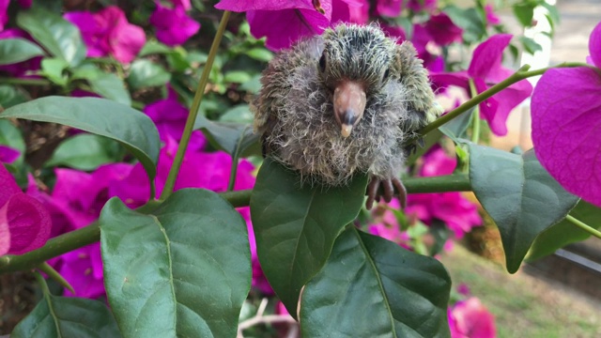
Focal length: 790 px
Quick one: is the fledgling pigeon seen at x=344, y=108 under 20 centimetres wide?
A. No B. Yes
B. Yes

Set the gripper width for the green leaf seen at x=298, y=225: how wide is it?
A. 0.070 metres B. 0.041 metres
B. 0.041 metres

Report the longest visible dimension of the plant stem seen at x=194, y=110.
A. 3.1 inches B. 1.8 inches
A. 3.1 inches

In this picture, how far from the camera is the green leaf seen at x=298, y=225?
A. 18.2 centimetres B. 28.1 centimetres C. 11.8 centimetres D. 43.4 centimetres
B. 28.1 centimetres

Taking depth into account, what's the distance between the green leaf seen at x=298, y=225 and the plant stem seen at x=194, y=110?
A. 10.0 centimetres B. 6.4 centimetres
B. 6.4 centimetres

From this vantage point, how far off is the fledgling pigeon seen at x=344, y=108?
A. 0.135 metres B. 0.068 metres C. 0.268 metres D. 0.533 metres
C. 0.268 metres

